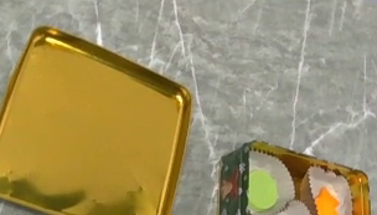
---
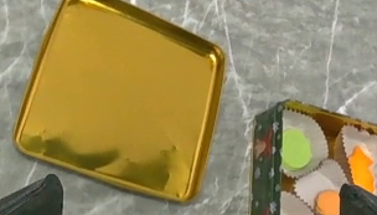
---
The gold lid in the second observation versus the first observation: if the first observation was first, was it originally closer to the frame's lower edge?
yes

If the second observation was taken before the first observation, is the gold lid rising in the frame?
no

